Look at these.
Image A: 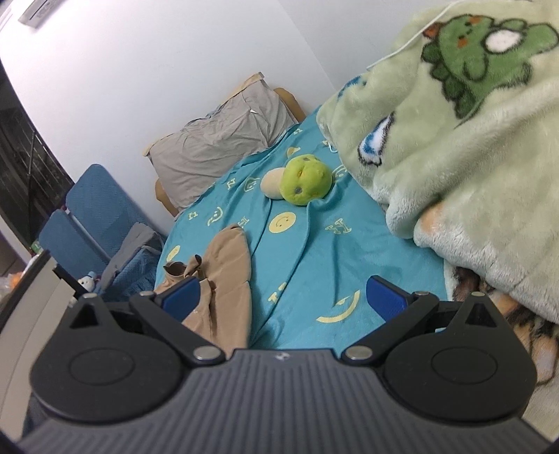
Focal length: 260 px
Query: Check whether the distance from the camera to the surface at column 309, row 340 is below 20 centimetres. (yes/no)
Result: No.
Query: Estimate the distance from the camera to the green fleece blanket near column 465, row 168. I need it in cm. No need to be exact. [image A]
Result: 17 centimetres.
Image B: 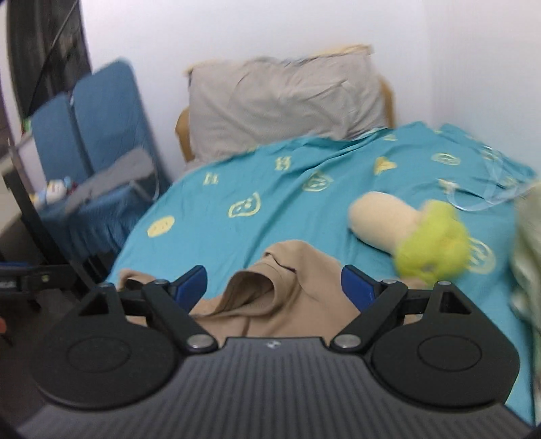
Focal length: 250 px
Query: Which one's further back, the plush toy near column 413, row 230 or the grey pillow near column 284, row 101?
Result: The grey pillow.
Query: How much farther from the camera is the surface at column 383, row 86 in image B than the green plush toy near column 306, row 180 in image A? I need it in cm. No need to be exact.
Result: 22 centimetres.
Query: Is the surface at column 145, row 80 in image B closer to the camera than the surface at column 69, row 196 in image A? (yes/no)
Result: Yes.
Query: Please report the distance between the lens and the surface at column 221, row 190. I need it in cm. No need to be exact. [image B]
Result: 61 centimetres.
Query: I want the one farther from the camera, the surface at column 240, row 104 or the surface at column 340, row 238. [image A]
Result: The surface at column 240, row 104.
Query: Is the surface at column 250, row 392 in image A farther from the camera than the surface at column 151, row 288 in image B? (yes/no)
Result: No.
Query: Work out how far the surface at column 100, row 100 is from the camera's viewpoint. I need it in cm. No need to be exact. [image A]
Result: 105 centimetres.
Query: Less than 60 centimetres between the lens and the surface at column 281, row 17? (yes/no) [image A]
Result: No.
